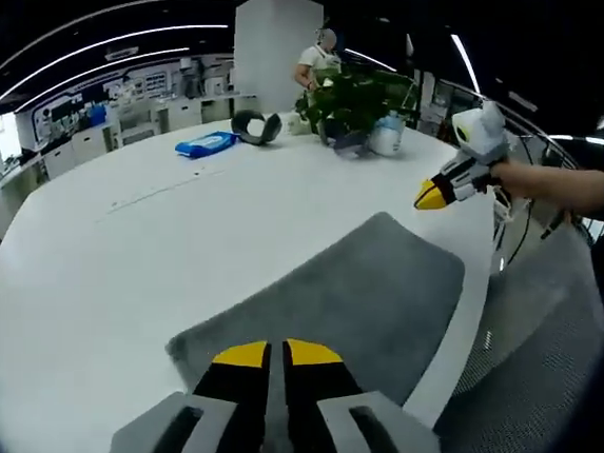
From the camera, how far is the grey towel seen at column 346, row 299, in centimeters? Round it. 24 cm.
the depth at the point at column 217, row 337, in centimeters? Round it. The point at column 217, row 337 sits about 18 cm away.
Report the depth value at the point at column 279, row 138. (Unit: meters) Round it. Estimated at 0.73 m.
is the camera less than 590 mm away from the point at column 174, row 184 yes
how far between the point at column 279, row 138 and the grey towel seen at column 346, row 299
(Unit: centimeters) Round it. ~64 cm
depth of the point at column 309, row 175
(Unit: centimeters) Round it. Approximately 49 cm.
